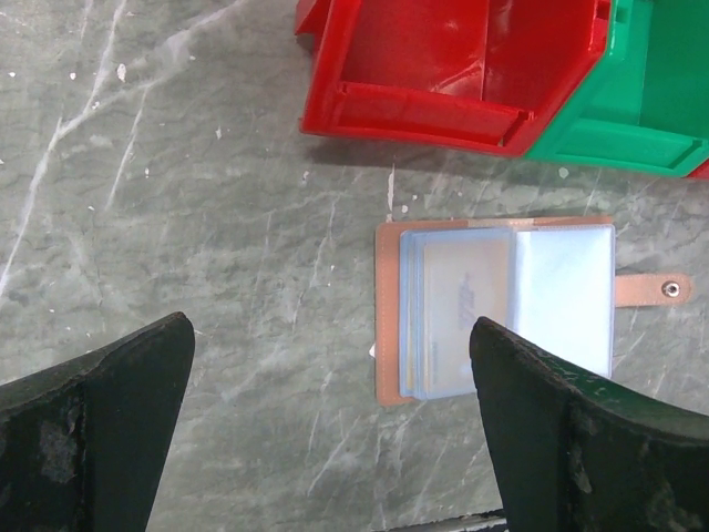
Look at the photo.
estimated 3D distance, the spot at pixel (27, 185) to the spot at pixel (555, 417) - 226 millimetres
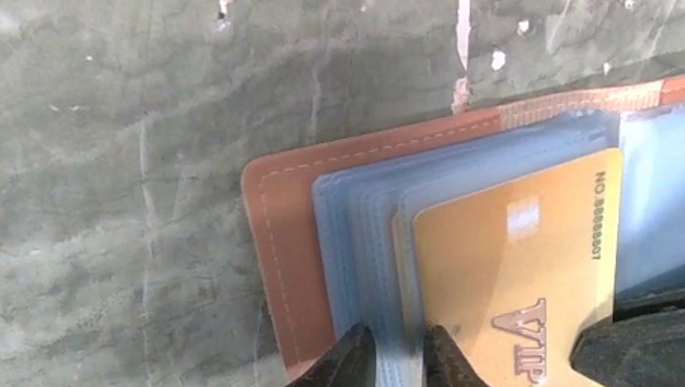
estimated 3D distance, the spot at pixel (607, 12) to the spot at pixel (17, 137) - 124 millimetres
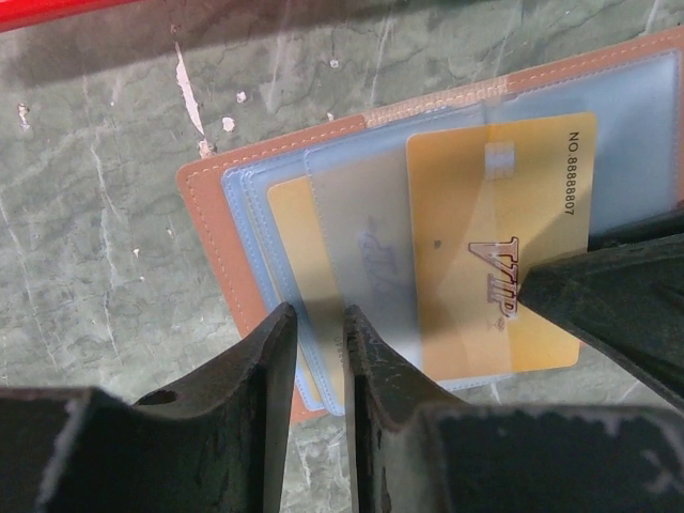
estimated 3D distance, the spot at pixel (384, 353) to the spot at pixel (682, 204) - 126 millimetres
